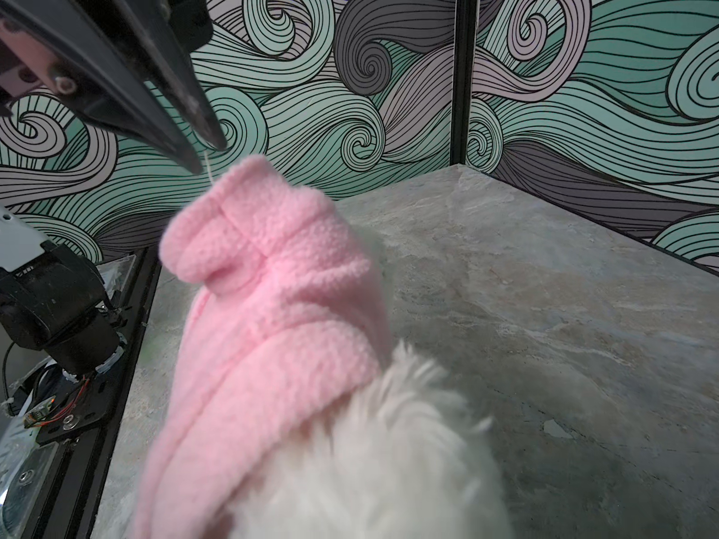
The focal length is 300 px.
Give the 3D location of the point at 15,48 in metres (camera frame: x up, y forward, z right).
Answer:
(0.068, 0.094, -0.113)

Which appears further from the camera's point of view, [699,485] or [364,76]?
[364,76]

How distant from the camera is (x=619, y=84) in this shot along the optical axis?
460 millimetres

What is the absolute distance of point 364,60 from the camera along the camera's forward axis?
62.9cm

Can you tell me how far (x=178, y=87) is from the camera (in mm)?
82

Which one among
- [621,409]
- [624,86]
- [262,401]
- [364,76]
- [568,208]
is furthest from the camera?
[364,76]

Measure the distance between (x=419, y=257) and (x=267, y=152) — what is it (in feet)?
1.30

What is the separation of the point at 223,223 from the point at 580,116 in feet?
2.11

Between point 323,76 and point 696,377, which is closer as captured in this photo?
point 696,377

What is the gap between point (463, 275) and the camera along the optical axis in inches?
17.66

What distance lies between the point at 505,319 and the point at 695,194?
0.31 metres

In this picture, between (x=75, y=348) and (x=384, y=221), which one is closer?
(x=75, y=348)

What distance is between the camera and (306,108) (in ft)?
2.08

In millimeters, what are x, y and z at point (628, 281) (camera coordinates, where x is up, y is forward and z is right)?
(-14, 400, 340)

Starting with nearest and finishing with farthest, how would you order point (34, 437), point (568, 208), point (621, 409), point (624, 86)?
1. point (621, 409)
2. point (34, 437)
3. point (624, 86)
4. point (568, 208)

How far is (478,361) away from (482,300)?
0.09m

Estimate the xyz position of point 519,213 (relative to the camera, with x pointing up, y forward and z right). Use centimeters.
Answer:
(9.6, 55.9, 28.7)

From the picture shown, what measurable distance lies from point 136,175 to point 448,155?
72.1cm

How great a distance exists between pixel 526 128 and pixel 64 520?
841mm

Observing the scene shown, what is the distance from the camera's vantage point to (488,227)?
53.5 cm

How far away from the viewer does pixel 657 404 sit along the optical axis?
11.10 inches

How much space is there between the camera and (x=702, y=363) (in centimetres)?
30.6

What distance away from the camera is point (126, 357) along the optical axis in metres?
0.39
